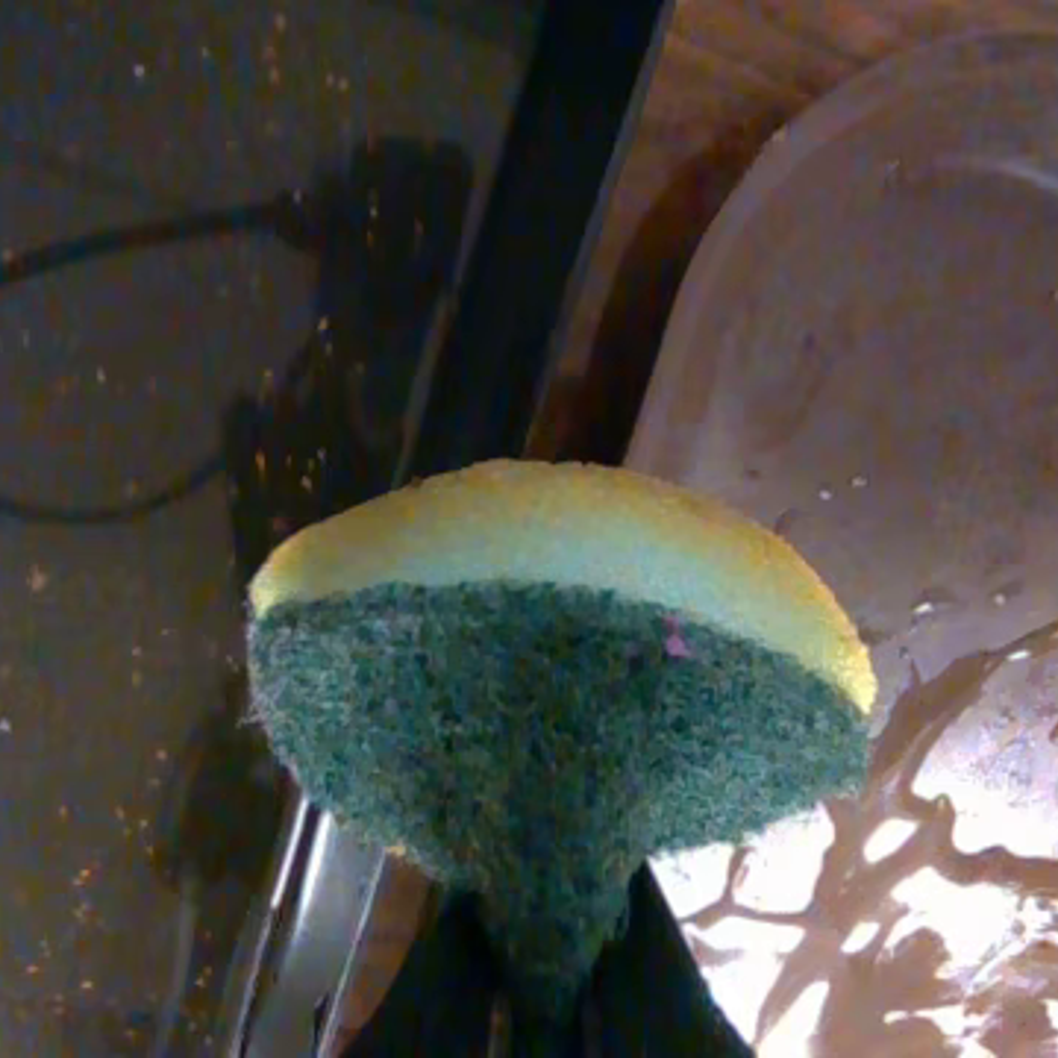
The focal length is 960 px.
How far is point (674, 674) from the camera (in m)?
0.076
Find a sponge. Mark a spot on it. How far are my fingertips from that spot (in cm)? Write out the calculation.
Where the fingertips would meet: pixel (549, 869), depth ≈ 9.5 cm
Sponge: pixel (565, 680), depth ≈ 7.5 cm
Forward = object depth − fingertip depth = 7.5 − 9.5 = -2.0 cm
Right of the fingertips ≈ 0.1 cm
Down from the fingertips ≈ -2.2 cm
Distance = √(forward² + right² + down²) = √((-2.0)² + 0.1² + (-2.2)²) = 3.0 cm
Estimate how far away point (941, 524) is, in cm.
15.5
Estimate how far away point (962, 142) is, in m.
0.137
